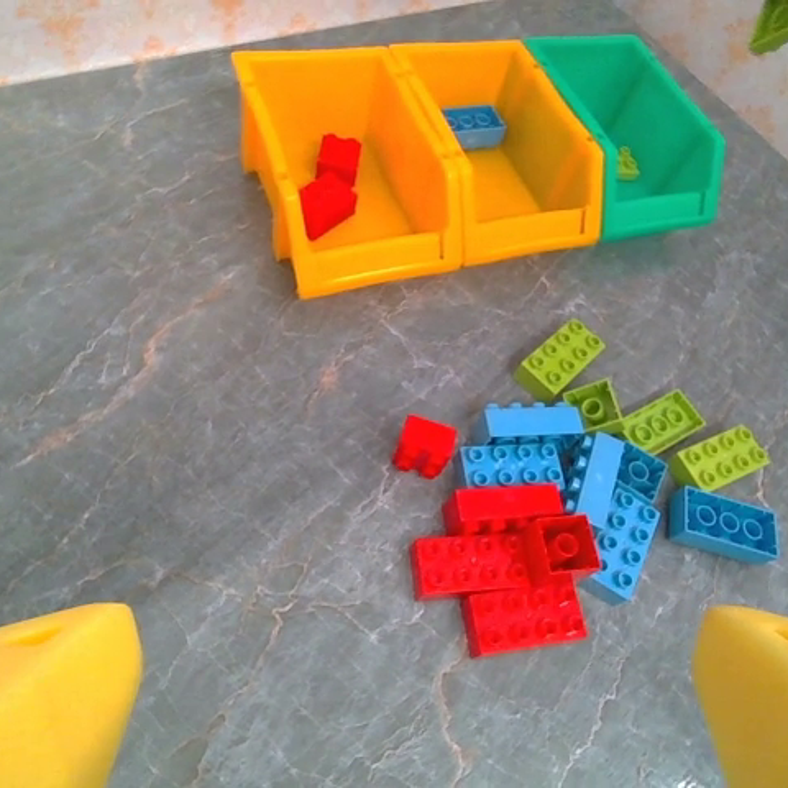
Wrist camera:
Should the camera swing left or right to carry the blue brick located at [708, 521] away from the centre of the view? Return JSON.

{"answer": "left"}

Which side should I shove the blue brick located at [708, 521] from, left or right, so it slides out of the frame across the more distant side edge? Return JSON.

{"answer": "right"}

